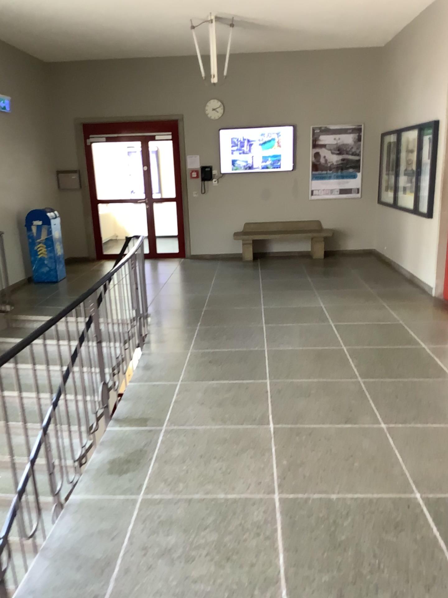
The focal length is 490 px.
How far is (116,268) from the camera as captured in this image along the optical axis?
12.9ft

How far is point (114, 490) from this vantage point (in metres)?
2.55

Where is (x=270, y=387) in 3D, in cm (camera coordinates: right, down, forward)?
(35, 70, 365)

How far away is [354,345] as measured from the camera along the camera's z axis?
14.4 feet

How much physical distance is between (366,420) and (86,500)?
5.69 feet

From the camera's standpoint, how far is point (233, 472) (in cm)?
267

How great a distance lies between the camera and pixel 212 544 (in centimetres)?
217

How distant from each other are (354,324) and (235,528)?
9.96 feet

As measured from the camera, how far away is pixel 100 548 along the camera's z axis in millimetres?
2158

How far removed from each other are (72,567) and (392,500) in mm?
1488

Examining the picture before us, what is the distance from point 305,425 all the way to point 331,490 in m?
0.65

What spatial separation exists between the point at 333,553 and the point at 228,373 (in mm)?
1959

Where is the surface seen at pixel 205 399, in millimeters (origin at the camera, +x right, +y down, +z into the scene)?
(-126, 761, 3516)

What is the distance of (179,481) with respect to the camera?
2611 millimetres

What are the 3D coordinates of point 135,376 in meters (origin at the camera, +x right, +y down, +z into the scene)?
(-0.70, 0.67, 3.94)

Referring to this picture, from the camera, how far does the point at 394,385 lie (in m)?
3.61

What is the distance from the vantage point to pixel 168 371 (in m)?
4.01

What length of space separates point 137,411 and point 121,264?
127 cm
